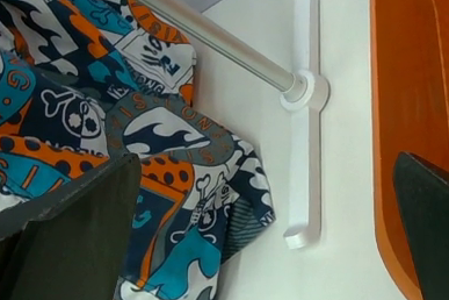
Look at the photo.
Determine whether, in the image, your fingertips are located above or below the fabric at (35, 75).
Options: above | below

below

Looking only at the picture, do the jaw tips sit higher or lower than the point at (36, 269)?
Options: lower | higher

higher

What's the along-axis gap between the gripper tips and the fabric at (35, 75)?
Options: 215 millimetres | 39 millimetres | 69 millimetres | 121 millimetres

215 millimetres

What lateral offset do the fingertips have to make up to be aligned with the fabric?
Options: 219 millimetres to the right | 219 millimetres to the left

219 millimetres to the left

